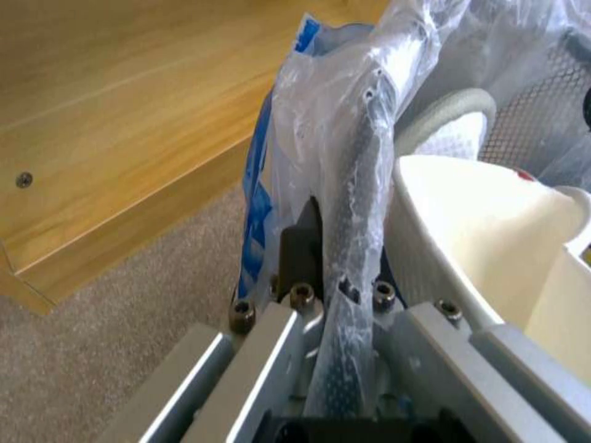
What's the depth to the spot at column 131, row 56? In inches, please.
15.8 inches, roughly.
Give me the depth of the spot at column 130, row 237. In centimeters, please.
Around 35.4 centimeters.
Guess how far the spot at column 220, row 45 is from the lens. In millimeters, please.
The spot at column 220, row 45 sits about 461 millimeters away.
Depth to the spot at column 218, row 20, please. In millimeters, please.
478 millimeters, roughly.
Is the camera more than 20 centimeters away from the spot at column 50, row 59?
yep
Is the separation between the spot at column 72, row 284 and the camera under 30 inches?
yep
